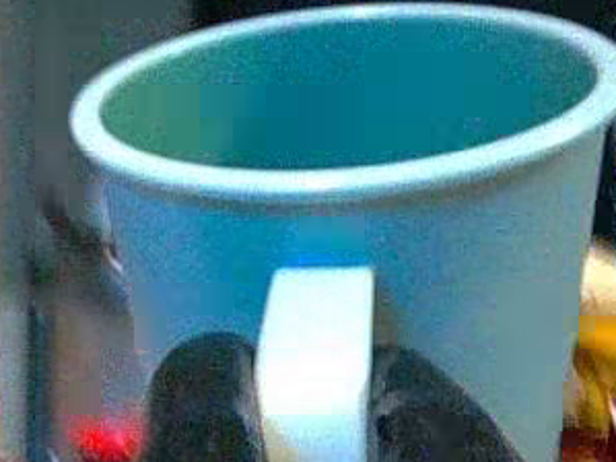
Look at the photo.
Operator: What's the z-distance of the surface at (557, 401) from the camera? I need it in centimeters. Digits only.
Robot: 13.9
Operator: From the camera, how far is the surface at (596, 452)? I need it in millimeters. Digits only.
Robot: 310
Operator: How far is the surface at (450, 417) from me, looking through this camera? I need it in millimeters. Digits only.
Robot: 73
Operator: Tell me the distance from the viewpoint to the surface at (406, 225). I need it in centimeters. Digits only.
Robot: 10.0
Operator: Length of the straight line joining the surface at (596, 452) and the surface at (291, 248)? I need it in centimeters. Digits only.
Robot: 24.7
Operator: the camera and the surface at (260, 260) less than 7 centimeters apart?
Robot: no
